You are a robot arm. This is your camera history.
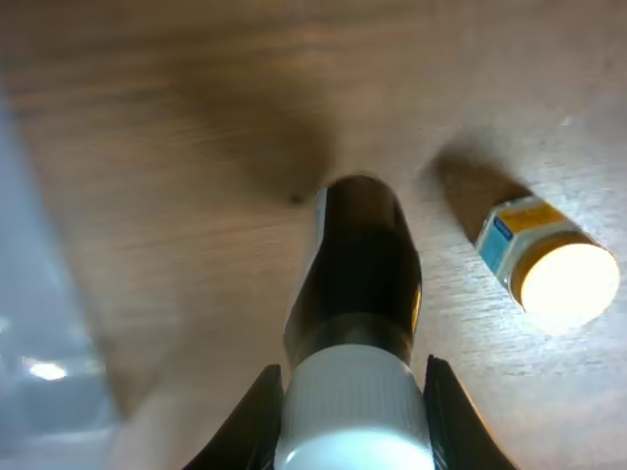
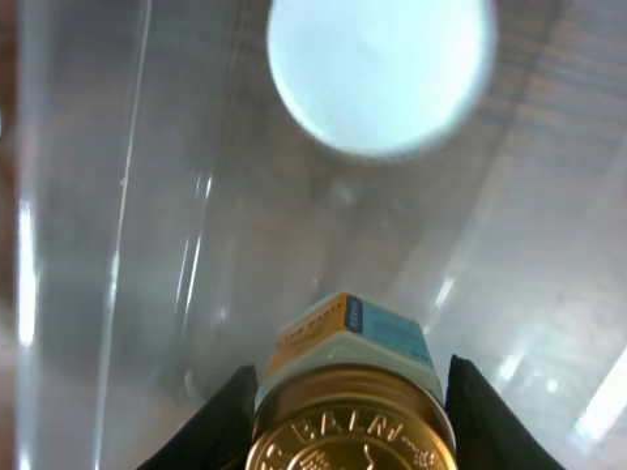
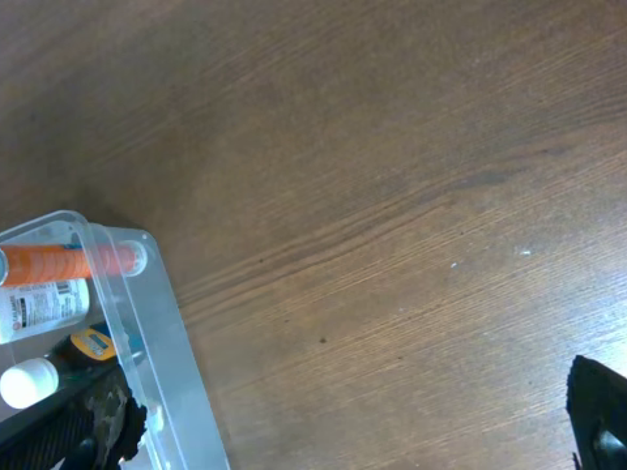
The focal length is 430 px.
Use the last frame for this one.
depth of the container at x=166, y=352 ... 14 inches.
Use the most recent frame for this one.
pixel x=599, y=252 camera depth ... 13 inches.
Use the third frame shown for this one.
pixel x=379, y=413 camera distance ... 14 inches.
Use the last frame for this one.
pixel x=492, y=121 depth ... 13 inches.
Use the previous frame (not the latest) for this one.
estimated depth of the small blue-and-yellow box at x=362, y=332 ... 3 inches.
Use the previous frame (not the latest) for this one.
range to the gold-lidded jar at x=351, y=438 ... 3 inches.
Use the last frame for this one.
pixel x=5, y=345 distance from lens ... 14 inches.
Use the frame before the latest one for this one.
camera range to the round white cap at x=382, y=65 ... 6 inches.
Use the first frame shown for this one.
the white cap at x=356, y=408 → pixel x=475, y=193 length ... 6 inches.
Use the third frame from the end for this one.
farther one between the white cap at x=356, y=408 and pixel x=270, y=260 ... Pixel x=270, y=260.
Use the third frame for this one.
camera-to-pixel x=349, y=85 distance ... 14 inches.
